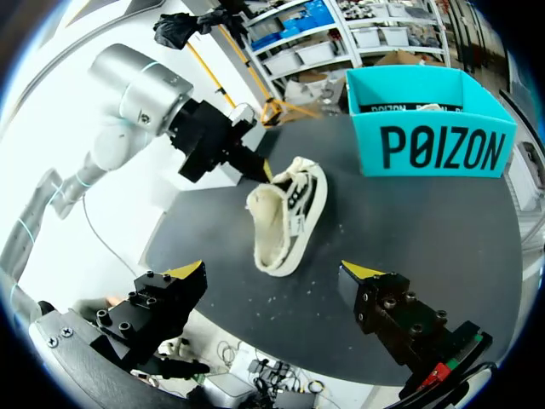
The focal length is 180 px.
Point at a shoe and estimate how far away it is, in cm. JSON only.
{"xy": [284, 206], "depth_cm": 29.1}
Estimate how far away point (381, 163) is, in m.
0.306
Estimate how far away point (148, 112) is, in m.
0.170
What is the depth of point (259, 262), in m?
0.307
